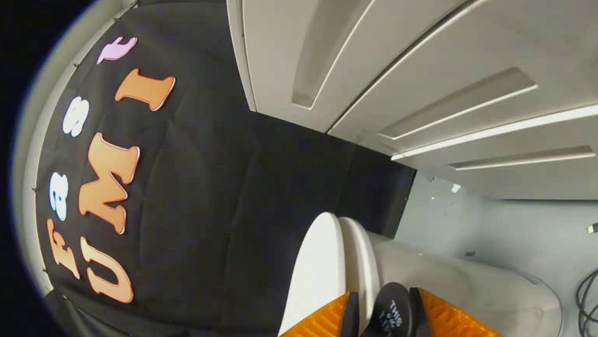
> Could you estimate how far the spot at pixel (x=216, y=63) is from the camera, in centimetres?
Around 93.7 cm.
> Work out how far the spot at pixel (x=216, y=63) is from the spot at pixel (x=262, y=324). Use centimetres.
Roughly 139.2 cm in a straight line.
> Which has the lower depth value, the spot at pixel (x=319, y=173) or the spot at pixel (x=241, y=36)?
Going with the spot at pixel (x=241, y=36).
